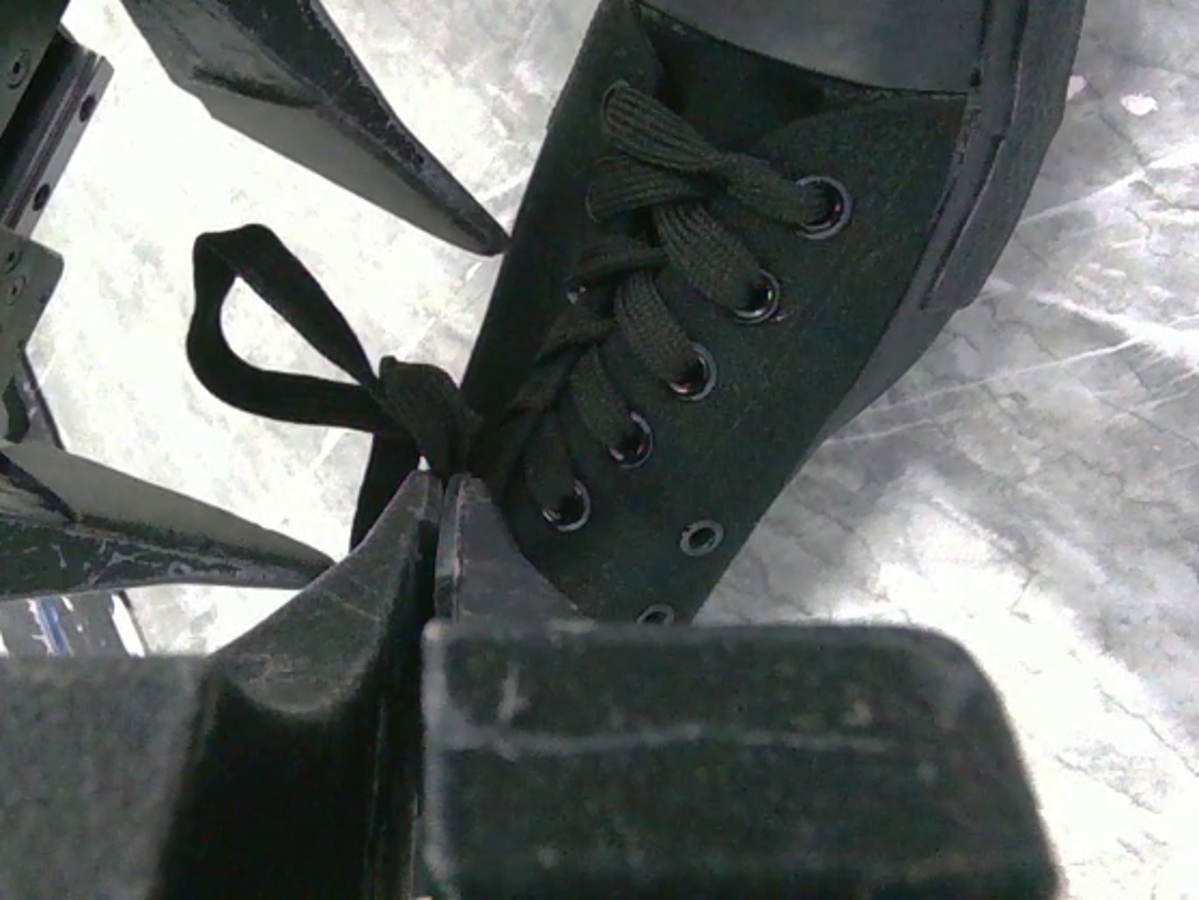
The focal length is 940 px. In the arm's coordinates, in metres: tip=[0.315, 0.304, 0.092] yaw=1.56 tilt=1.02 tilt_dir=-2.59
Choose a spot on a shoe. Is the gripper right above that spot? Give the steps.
Shoe: pixel (803, 123)
Going straight down, the gripper lands at: (547, 476)
Offset right in the image ≈ 0.042 m
Offset up in the image ≈ 0.058 m
Image right, in the arm's axes = (cos(yaw), sin(yaw)) = (cos(1.56), sin(1.56)) = (0.011, 1.000)
Image up, in the arm's axes = (-sin(yaw), cos(yaw)) = (-1.000, 0.011)
Move = offset right × image right + offset up × image up = 0.042 × (0.011, 1.000) + 0.058 × (-1.000, 0.011) = (-0.058, 0.043) m
Goal = tip + move = (0.315, 0.304) + (-0.058, 0.043) = (0.257, 0.347) m
Distance to move = √((-0.058)² + 0.043²) = 0.072 m
Lined up (within 0.02 m)? 0.072 ≥ 0.02, so no
